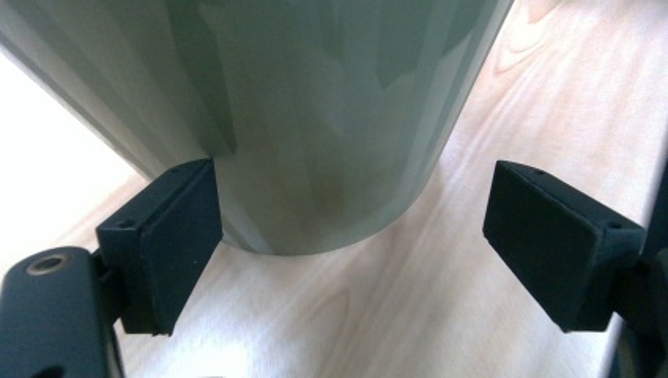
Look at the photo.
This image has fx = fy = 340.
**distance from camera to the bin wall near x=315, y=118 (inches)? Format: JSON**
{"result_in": 3.8}

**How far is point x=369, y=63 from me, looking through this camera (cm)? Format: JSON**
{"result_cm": 8.5}

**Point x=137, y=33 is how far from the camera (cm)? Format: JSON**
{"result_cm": 7.3}

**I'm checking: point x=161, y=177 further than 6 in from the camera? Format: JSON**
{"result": false}

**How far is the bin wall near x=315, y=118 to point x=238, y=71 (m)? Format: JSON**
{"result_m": 0.025}

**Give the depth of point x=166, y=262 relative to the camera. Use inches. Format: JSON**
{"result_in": 2.8}

